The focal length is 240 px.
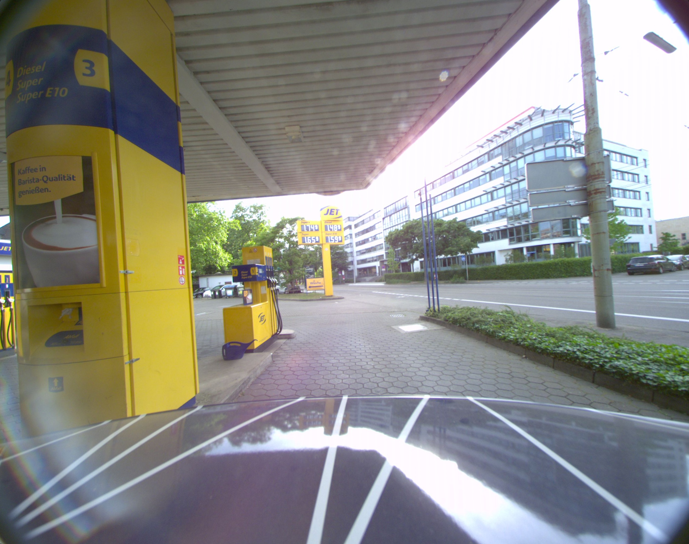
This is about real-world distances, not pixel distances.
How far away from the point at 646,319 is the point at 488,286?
590 inches

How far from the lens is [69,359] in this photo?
5.71ft

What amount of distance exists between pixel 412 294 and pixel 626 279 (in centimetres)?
1694

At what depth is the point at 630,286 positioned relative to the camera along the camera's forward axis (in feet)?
49.8

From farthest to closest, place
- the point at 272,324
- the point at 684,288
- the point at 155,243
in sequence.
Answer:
the point at 684,288 → the point at 272,324 → the point at 155,243

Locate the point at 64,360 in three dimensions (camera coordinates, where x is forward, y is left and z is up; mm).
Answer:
(1872, 2178, -662)

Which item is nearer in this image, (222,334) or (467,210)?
(222,334)

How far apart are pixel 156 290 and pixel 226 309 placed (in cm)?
1605

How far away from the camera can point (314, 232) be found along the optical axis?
2050cm

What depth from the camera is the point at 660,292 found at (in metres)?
12.2

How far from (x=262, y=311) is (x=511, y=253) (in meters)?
40.7

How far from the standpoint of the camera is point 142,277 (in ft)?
7.19

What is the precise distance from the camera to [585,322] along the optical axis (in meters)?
7.64

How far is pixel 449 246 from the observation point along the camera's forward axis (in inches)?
1232

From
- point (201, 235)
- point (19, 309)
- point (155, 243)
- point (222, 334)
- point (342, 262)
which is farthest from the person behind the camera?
point (342, 262)

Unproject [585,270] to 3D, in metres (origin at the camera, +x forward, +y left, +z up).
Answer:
(23.54, -23.34, 0.39)

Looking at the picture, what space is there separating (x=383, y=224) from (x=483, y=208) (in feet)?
95.8

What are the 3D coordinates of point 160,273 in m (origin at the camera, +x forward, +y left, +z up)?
(2.40, 1.84, 0.01)

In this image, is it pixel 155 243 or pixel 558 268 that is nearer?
pixel 155 243

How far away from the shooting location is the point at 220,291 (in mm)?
27371

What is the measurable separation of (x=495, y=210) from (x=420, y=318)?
118 feet

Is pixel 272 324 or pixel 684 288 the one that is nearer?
pixel 272 324

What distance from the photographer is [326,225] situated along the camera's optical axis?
20893 millimetres
